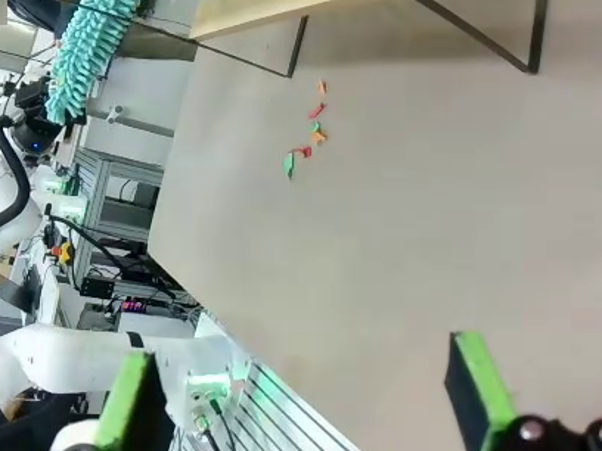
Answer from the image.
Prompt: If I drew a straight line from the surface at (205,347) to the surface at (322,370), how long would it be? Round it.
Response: 45 centimeters

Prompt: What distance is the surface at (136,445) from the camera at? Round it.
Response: 10 centimeters

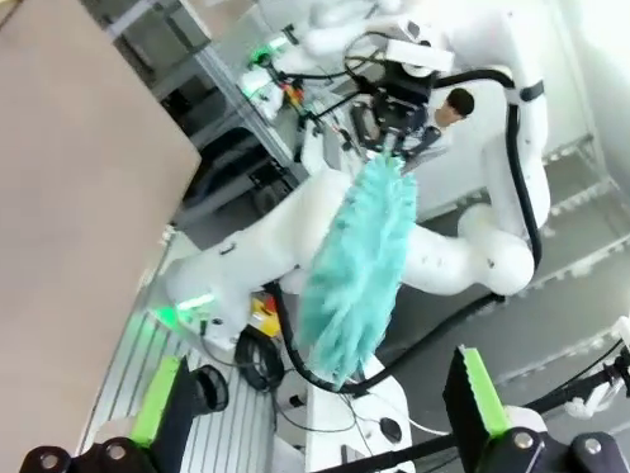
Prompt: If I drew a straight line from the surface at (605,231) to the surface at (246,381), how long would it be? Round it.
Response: 237 centimeters

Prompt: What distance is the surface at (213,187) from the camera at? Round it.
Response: 271 centimeters

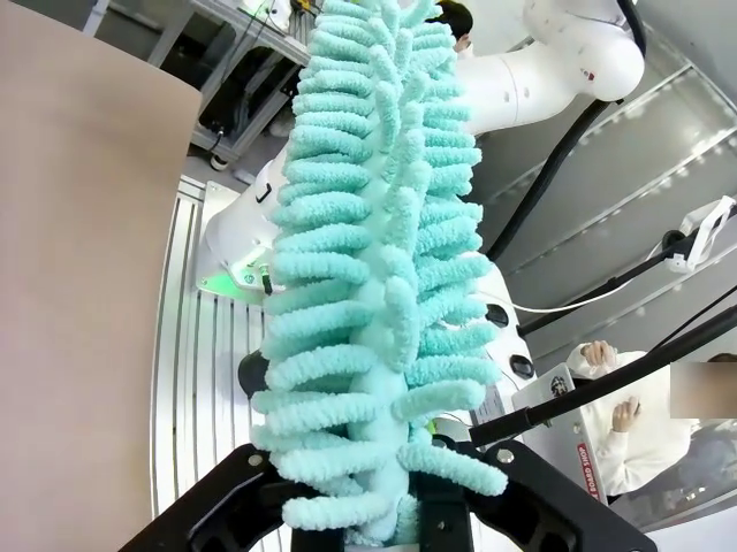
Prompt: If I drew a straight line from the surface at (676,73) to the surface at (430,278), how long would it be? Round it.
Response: 259 centimeters

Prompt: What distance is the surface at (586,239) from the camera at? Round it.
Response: 201 centimeters

